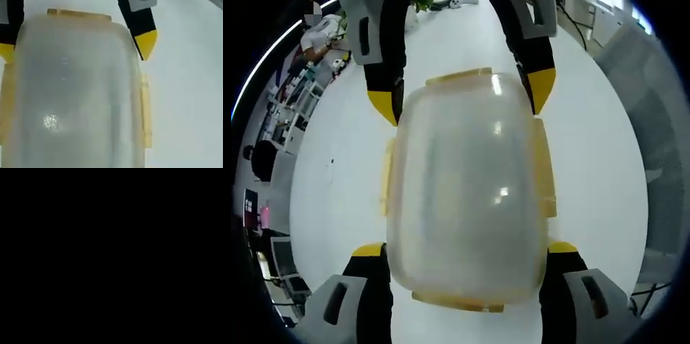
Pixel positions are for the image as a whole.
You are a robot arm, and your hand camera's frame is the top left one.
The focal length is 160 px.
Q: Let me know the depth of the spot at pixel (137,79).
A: 13.9 cm or so.
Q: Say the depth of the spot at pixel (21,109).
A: 10.0 cm, roughly.
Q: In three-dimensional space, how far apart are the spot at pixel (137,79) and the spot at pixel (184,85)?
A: roughly 16.0 cm
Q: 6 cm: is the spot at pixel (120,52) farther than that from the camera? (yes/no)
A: yes
